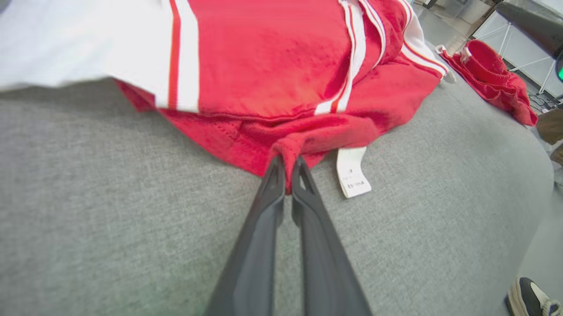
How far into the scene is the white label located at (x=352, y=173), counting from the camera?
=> The camera is separated from the white label located at (x=352, y=173) by 13.4cm.
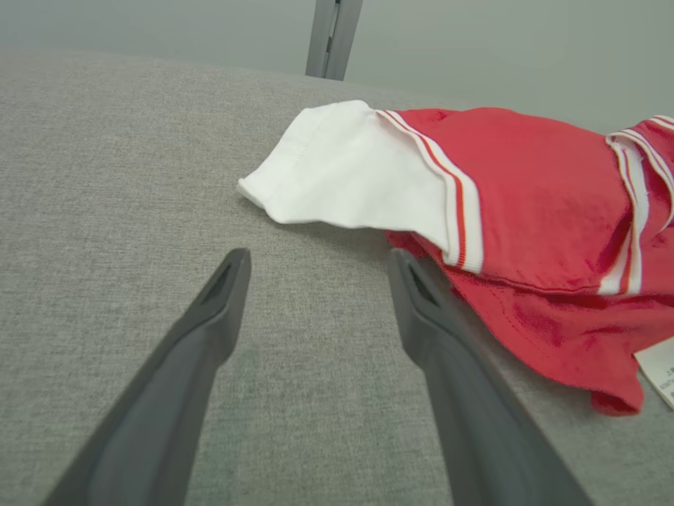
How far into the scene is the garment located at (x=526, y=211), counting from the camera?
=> The camera is separated from the garment located at (x=526, y=211) by 17.9cm.
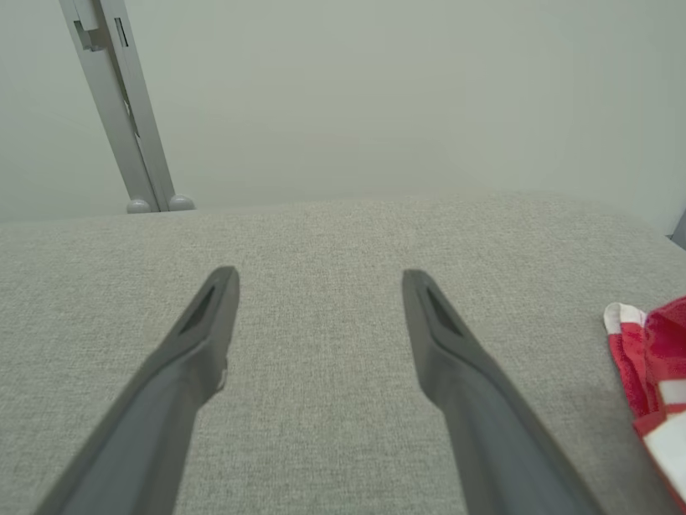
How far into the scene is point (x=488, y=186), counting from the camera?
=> The camera is separated from point (x=488, y=186) by 72.4cm.
